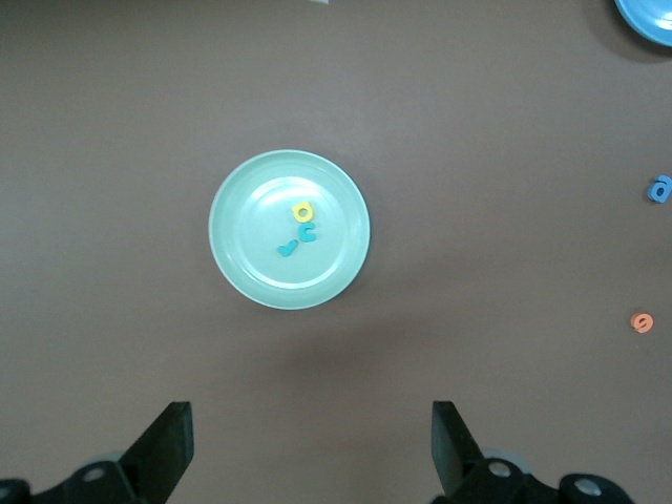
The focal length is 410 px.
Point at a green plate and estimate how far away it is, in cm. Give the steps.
Pixel: (240, 268)
Edges: (232, 172), (347, 287)
Size in the image = sqrt((347 - 232)**2 + (287 - 172)**2) = 163 px
True size ~ 20.0 cm
Distance = focal length * true size / size in the image = 410 * 20.0 / 163 = 50.3 cm
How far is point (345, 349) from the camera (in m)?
0.546
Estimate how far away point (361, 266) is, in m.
0.533
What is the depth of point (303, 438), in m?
0.560
